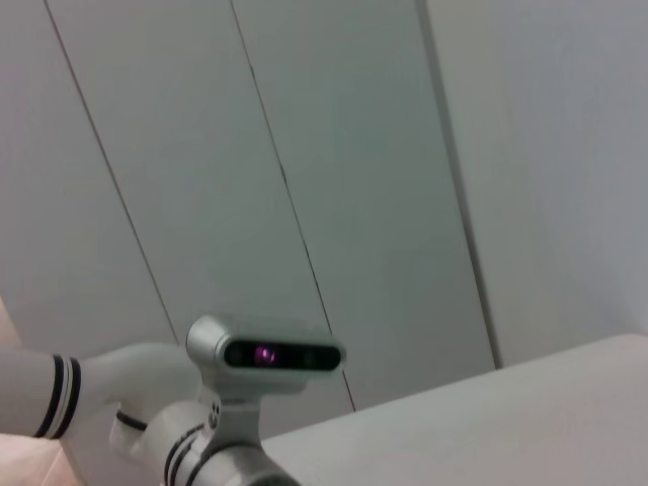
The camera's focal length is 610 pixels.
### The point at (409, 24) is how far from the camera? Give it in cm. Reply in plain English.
Somewhere near 124 centimetres.

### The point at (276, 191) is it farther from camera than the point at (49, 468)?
no

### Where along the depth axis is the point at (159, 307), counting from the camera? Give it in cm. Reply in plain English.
Close to 145 centimetres.

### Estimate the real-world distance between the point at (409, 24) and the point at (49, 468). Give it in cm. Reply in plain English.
They're about 208 centimetres apart.

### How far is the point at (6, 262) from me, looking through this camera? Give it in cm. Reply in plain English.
Maybe 142 centimetres.

